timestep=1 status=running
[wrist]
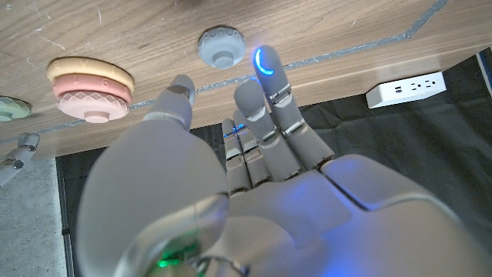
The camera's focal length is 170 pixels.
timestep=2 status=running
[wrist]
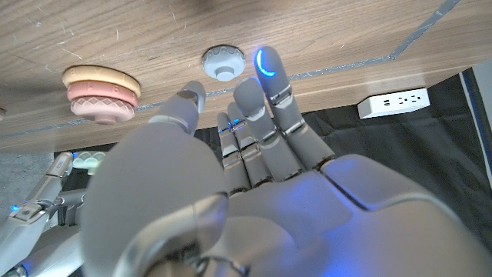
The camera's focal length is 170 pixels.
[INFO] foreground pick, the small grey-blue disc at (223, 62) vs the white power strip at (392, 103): The small grey-blue disc
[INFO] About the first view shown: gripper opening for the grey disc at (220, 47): 6 cm
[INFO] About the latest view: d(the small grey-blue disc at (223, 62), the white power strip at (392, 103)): 48 cm
